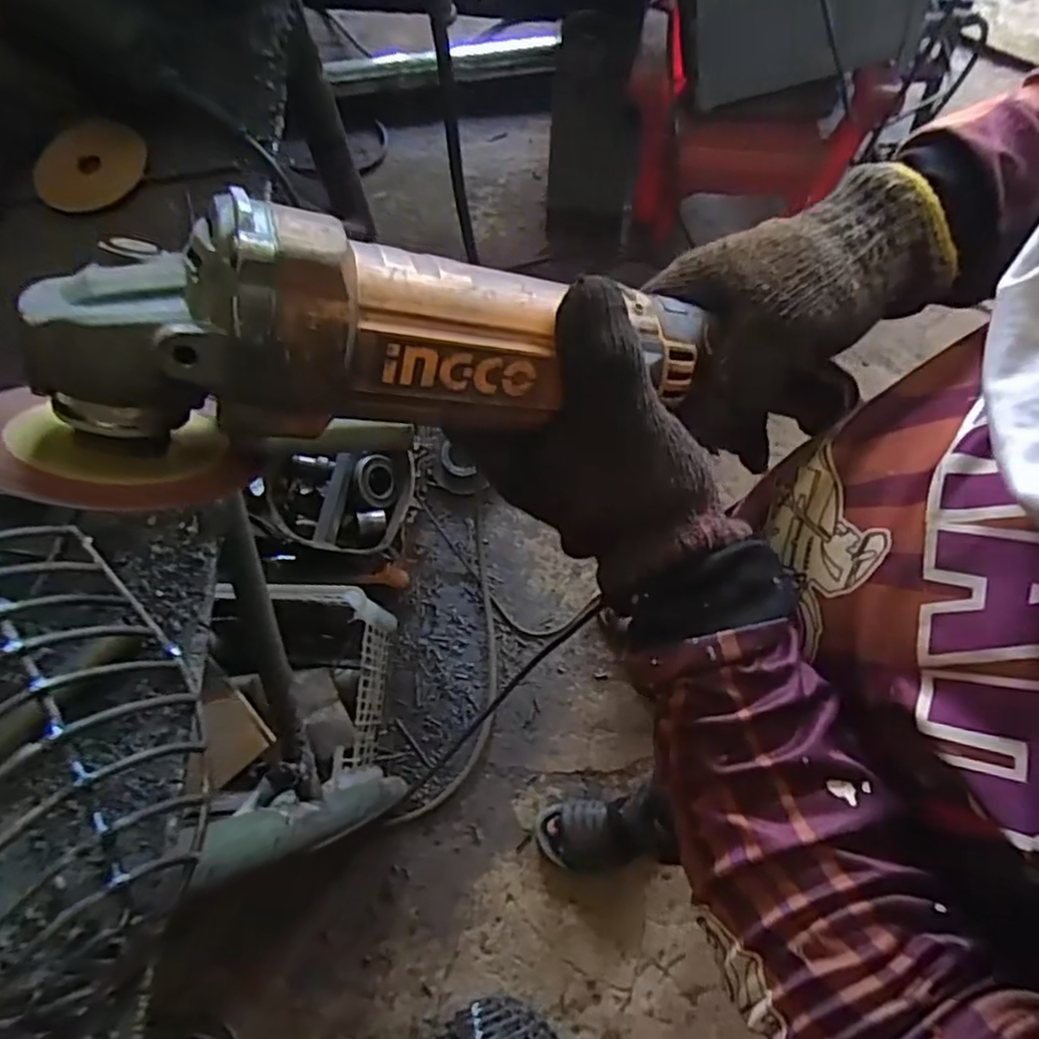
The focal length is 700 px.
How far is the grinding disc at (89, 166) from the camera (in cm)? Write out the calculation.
Edge pixels: (33, 167), (147, 167)
Actual size ≈ 7.7 cm
Apparent size = 147 − 33 = 114 px
Depth = focal length × actual size / apparent size = 700 × 7.7 / 114 = 47.3 cm
